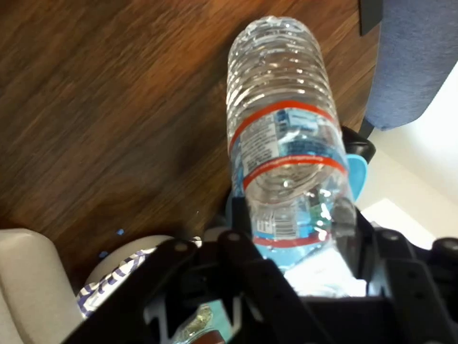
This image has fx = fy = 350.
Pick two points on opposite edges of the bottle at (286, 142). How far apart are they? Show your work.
Actual size ≈ 5.8 cm
Edges: (229, 153), (340, 132)
Size in the image = √((340 − 229)² + (153 − 132)²) = 113 px
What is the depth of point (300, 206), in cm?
15.0
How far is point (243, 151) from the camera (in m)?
0.175
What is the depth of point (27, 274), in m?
0.223
